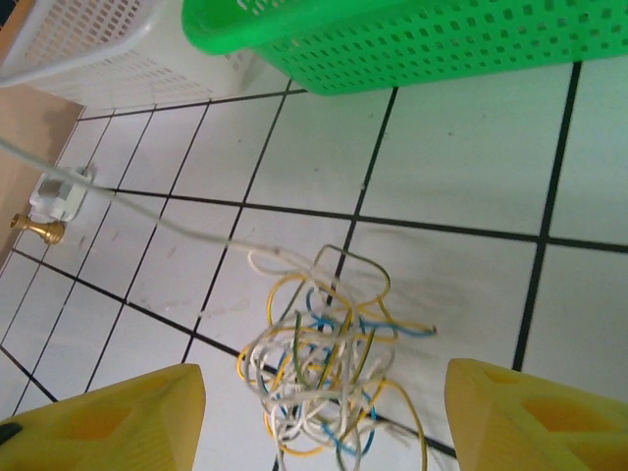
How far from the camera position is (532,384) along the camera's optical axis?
7.5 cm

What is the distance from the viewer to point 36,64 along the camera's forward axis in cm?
46.2

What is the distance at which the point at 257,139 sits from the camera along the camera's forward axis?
312mm

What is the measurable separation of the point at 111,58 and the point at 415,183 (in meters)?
0.24

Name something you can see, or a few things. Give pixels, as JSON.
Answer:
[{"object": "cables", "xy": [314, 343]}]

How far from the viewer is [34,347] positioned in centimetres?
38.8

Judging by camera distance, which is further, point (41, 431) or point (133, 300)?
point (133, 300)

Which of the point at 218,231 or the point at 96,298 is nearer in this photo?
the point at 218,231

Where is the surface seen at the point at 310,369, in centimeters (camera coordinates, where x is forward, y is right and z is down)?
(19.8, -0.2, 6.6)

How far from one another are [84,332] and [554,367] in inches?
14.30

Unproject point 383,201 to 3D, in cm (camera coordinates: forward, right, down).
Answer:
(22.7, 4.1, -2.2)

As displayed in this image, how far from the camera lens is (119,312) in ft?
1.09

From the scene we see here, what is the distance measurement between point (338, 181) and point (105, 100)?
0.35 meters

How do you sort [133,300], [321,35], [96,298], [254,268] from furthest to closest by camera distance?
[96,298], [133,300], [254,268], [321,35]

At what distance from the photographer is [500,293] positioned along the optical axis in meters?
0.17

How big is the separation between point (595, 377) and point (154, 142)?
40.8 centimetres

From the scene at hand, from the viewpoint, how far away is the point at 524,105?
0.660 ft

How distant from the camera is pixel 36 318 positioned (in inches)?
16.06
